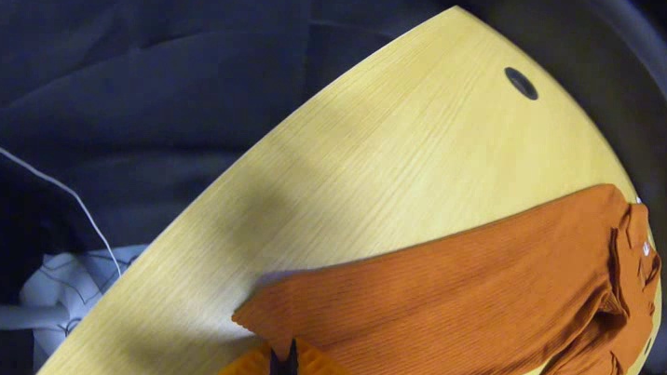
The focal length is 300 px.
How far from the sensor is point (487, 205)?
0.203 meters

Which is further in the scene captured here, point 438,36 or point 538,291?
point 438,36

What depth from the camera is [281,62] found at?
1.510 ft

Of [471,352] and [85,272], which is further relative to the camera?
[85,272]

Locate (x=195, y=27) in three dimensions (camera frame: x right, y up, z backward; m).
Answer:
(-0.176, 0.263, -0.327)

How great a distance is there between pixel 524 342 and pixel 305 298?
0.182m

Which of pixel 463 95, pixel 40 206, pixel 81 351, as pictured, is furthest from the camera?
pixel 40 206

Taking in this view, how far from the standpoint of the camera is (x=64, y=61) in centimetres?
25.3

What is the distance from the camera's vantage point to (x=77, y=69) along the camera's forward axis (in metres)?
0.280

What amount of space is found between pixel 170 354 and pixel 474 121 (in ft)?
0.947

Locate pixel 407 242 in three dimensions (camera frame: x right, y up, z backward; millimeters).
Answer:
(46, -37, -176)

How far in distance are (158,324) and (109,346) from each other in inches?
1.54

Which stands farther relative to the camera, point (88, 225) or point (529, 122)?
point (88, 225)

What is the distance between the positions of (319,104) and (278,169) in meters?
0.063

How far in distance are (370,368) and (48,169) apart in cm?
68.1

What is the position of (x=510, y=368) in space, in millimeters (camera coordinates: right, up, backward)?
(143, -142, -155)

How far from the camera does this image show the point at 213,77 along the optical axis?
439mm

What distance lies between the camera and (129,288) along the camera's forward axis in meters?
0.126

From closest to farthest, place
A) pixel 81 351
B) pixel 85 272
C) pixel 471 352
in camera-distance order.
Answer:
pixel 81 351 < pixel 471 352 < pixel 85 272

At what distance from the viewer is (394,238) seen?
0.174 metres

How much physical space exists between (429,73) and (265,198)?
191 millimetres

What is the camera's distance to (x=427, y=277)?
0.557 ft

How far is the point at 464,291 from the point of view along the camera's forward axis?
0.173m
